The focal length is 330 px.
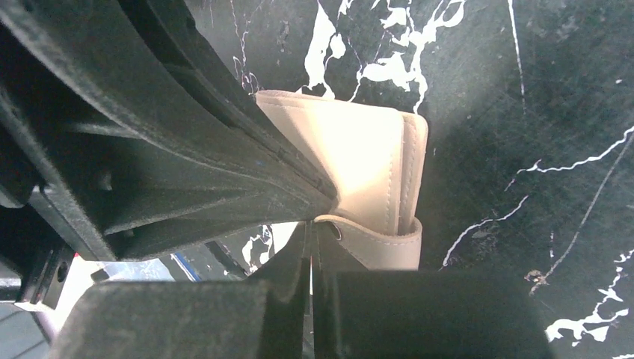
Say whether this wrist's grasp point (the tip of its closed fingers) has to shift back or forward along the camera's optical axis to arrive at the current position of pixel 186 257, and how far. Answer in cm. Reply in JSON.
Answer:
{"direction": "forward", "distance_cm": 18.3}

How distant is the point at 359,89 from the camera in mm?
124

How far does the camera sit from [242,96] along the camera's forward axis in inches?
3.90

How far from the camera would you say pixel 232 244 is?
247 mm

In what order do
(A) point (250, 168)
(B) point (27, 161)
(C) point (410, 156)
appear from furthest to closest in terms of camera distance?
(C) point (410, 156)
(A) point (250, 168)
(B) point (27, 161)

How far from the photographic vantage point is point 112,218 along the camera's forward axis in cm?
9.1

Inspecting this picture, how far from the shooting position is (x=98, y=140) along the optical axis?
7.6 cm

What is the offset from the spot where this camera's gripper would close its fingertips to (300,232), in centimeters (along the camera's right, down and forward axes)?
(0.2, 0.1, -2.9)

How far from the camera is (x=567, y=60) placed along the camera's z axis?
0.269 ft

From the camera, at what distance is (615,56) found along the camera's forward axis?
76 millimetres

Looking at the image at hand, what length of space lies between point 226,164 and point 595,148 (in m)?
0.098

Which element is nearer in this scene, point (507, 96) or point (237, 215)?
point (507, 96)

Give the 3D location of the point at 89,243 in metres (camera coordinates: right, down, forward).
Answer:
(-0.065, 0.017, 0.091)

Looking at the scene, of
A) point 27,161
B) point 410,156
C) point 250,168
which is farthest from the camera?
point 410,156

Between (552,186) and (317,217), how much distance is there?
0.080m

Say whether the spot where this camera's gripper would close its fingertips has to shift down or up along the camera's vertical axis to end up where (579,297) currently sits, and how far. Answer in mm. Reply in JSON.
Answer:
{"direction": "down", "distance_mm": 19}

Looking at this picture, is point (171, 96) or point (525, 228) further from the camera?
point (525, 228)

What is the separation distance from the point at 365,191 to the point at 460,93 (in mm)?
47

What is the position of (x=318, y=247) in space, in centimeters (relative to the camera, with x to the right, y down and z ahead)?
(0.0, 2.1, 10.3)

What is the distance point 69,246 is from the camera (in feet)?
0.314

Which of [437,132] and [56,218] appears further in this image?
[437,132]

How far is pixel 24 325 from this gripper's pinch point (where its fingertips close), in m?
2.487

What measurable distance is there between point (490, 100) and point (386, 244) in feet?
0.192

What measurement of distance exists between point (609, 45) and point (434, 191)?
6.3 centimetres

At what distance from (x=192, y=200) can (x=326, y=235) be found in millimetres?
46

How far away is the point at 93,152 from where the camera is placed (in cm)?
7.6

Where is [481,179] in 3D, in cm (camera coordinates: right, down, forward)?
(5.5, -0.1, 10.8)
